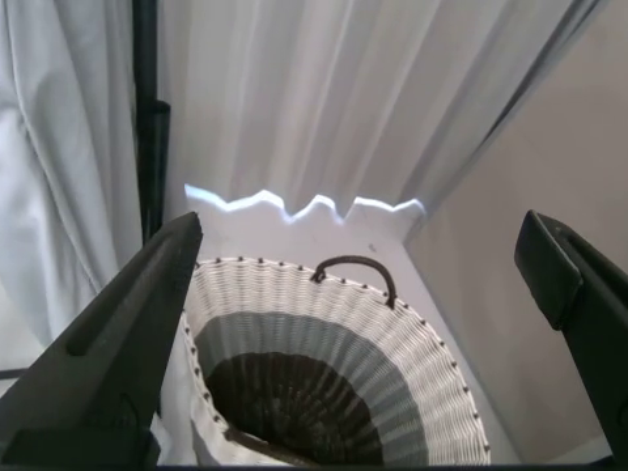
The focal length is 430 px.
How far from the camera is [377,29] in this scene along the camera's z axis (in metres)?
1.051

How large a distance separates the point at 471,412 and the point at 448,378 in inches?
2.56

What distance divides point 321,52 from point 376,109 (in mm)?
254

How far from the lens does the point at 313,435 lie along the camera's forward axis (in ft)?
3.009

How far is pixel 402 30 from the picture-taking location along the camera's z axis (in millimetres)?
1065

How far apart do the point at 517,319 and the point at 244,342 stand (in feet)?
2.411

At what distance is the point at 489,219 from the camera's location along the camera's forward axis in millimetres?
1220

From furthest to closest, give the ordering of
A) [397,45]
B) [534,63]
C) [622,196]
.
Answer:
[534,63]
[397,45]
[622,196]

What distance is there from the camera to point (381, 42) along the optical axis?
3.541 ft

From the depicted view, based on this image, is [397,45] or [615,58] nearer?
[615,58]

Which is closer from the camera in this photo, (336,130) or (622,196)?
(622,196)

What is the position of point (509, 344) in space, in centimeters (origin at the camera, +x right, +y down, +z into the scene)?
(53.6, 29.9, 113.5)

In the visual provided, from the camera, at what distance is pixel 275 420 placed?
92.4 centimetres

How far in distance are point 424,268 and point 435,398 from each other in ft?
2.615

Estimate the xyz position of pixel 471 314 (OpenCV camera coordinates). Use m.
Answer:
(0.477, 0.239, 1.259)

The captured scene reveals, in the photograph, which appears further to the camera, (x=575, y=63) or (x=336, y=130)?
(x=336, y=130)

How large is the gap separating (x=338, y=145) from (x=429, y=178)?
45.5 centimetres

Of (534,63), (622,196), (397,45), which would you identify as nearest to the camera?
(622,196)

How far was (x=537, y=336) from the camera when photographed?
106.4 centimetres

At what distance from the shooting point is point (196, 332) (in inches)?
29.30

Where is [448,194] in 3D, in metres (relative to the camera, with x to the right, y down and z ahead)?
(0.444, -0.137, 1.384)

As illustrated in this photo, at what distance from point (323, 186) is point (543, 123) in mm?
714

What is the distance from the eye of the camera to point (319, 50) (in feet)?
3.504
